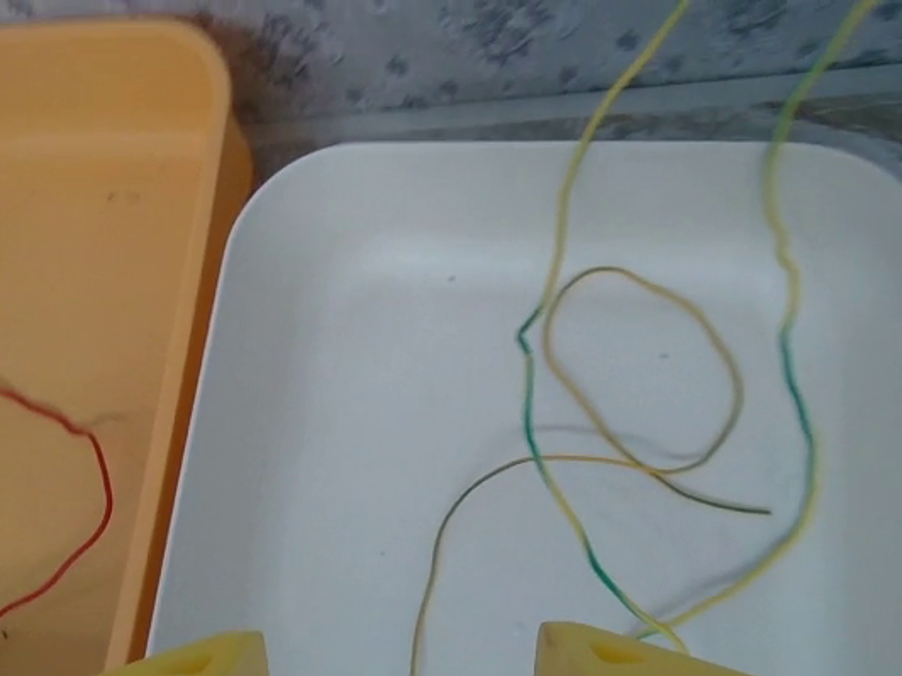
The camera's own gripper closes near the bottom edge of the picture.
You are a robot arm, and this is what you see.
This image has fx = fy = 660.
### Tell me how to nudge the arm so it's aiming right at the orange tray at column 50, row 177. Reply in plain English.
Lining up the fingers on the orange tray at column 50, row 177 means moving them 198 millimeters left and 31 millimeters up.

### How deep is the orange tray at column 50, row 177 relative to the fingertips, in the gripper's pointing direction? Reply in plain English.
Measured along the approach axis, the fingertips are short of the orange tray at column 50, row 177 by 331 millimeters.

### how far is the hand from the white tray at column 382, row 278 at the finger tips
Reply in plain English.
The Euclidean distance from the gripper fingertips to the white tray at column 382, row 278 is 253 millimeters.

